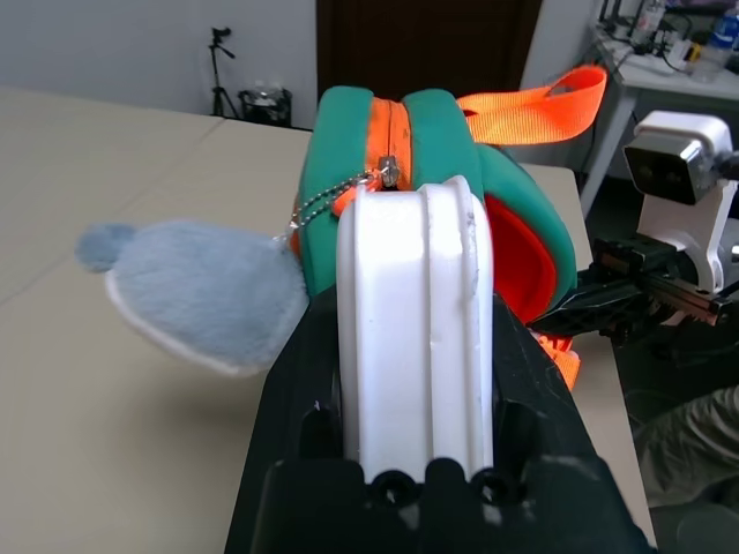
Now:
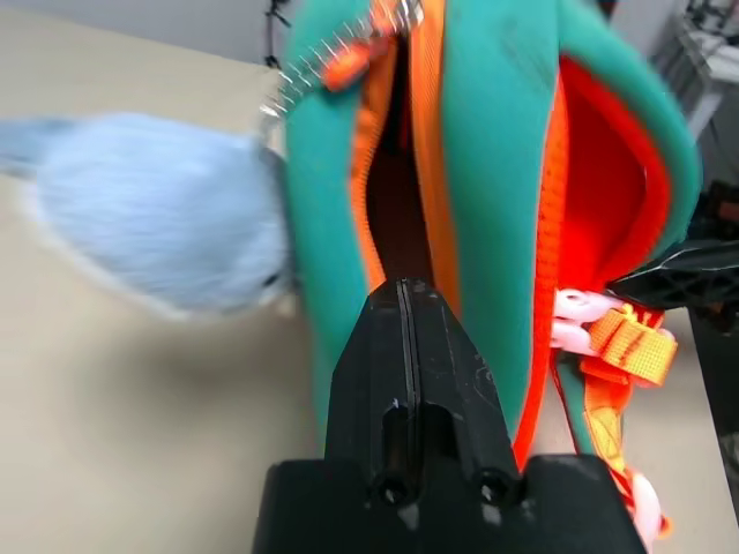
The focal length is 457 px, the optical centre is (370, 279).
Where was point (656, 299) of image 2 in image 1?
[562, 330]
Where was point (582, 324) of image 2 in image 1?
hidden
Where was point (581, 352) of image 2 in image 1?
hidden
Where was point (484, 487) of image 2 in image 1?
on the gripper
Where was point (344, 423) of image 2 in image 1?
on the gripper
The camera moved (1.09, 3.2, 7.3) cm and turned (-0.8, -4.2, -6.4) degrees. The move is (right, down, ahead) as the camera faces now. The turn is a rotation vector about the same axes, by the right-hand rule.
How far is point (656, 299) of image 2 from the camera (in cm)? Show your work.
In image 1: (562, 330)
Lens distortion: small
Without the rotation = (562, 330) rotated by (0.8, 4.2, 6.4) degrees = (595, 349)
Disparity in x = 595 - 656 = -61 px
Pixels from centre = 595 - 370 = 225 px
Depth = (focal length * move right - pixels from centre * move ahead) / disparity = (457 * 1.09 - 225 * 7.3) / (-61) = (498.13 - 1642.5) / (-61) = -1144.37 / (-61) = 18.8 cm
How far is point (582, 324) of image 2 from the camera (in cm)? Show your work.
In image 1: hidden, so can't triangulate
Depth by eye ~ 19.2 cm
